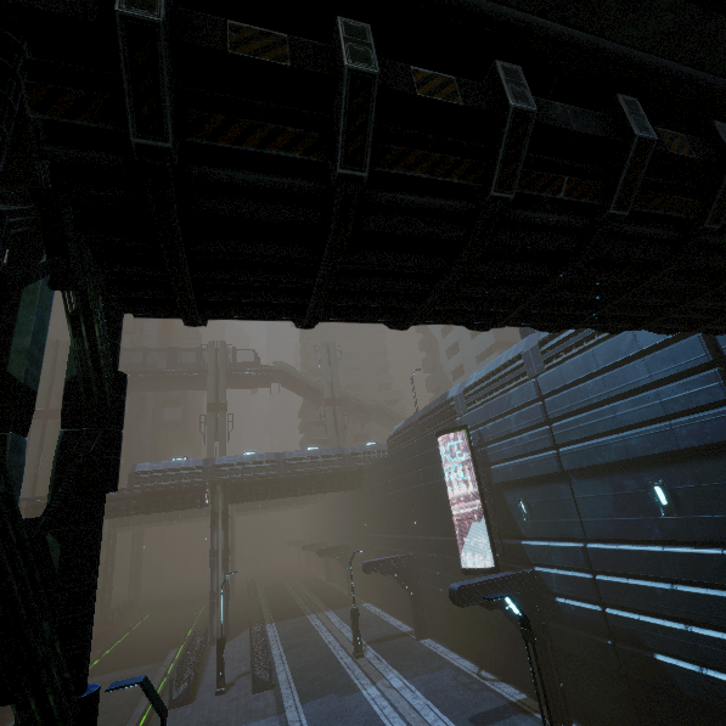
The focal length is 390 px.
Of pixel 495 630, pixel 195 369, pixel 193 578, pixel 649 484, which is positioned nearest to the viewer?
pixel 649 484

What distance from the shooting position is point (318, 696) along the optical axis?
60.2ft

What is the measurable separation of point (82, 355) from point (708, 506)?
13.3 metres

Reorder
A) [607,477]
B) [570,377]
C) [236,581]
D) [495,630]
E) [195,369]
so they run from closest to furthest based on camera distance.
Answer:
[607,477]
[570,377]
[495,630]
[195,369]
[236,581]

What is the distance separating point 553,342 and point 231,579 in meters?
49.4

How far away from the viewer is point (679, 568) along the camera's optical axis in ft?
32.7

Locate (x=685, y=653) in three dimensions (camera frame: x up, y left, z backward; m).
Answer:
(-7.60, -8.41, -9.82)

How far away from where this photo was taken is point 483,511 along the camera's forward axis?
17597mm

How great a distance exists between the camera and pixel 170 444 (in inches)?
2725

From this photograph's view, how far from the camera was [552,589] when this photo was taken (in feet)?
46.5

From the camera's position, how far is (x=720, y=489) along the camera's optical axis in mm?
9277

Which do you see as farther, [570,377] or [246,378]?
[246,378]

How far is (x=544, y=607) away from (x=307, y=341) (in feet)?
196

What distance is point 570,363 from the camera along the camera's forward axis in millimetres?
13364

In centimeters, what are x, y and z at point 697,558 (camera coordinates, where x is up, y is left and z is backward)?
(-497, -846, -956)

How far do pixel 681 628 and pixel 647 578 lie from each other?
4.25 ft

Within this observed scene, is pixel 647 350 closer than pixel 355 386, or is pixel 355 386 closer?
pixel 647 350

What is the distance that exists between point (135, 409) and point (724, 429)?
6356 centimetres

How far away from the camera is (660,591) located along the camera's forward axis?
10414mm

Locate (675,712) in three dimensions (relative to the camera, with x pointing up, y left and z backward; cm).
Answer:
(-953, -852, -1023)

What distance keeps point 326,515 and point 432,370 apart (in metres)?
25.0

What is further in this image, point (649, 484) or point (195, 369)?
point (195, 369)

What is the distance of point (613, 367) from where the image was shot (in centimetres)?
1202
